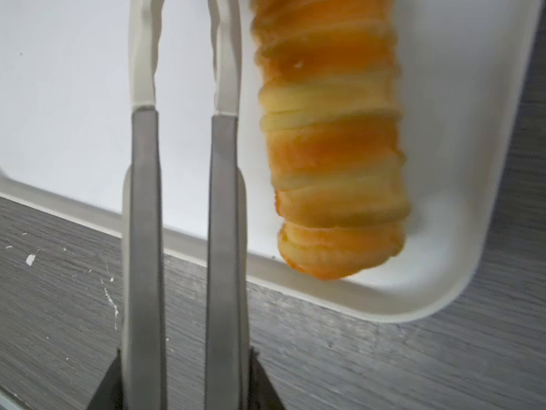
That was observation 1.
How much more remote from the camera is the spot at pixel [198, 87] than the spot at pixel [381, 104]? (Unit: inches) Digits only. 2.0
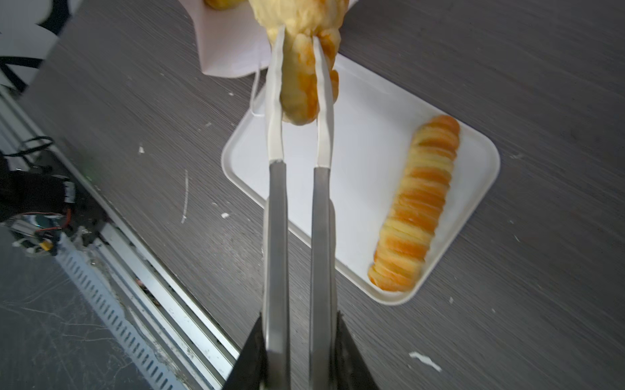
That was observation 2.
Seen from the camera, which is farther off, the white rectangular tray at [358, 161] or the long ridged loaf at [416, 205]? white rectangular tray
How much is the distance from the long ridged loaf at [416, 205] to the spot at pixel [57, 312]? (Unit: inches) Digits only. 22.7
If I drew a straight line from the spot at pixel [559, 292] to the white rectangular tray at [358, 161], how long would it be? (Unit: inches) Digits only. 9.9
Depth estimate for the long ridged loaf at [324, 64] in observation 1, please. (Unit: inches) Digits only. 5.1
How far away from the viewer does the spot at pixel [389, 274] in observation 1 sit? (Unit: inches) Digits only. 6.8
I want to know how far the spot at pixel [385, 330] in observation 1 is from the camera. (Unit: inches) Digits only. 7.1
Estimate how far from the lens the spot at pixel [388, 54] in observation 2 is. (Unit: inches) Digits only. 12.5
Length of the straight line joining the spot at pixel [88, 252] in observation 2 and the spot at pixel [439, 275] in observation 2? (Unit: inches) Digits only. 20.7
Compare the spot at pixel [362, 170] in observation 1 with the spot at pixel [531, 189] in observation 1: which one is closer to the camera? spot at pixel [362, 170] in observation 1
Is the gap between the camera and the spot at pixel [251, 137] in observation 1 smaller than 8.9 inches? yes
